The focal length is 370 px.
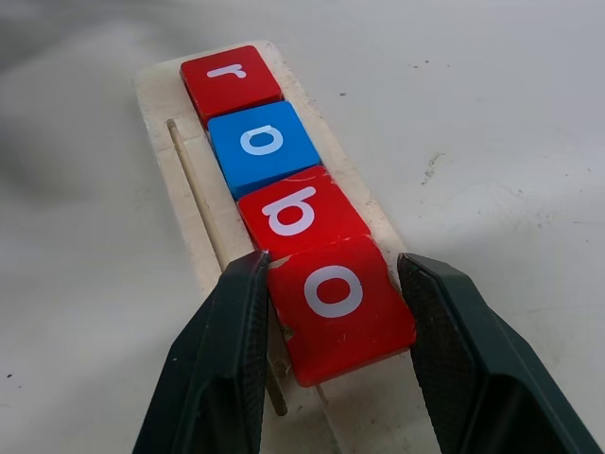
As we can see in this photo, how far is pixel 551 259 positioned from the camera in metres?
0.119

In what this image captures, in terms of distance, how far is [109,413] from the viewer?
0.312ft

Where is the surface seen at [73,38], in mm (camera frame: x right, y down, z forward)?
(-100, -84, 167)

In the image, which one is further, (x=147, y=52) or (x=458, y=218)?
(x=147, y=52)

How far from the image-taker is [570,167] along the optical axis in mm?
140

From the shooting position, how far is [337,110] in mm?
150

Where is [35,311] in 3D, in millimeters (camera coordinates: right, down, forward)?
(-75, 25, 108)

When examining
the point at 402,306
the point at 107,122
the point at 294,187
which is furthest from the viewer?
the point at 107,122

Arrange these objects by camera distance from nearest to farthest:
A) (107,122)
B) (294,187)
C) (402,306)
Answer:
1. (402,306)
2. (294,187)
3. (107,122)

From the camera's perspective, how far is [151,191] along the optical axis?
12.8cm

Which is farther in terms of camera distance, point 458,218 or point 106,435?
point 458,218

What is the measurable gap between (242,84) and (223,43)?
0.045 meters

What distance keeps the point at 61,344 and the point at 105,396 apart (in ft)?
0.066

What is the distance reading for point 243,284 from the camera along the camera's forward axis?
0.076m

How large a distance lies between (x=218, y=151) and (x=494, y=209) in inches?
3.77

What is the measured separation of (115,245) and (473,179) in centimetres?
12.4

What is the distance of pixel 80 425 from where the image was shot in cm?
9.4

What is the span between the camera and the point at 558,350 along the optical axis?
104 mm

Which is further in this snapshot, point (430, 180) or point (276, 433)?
point (430, 180)

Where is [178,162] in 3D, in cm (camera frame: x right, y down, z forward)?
(-3.9, -2.1, 12.6)

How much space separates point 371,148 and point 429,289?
0.251 ft

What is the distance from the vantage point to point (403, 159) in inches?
5.47

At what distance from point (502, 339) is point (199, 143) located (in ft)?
0.348
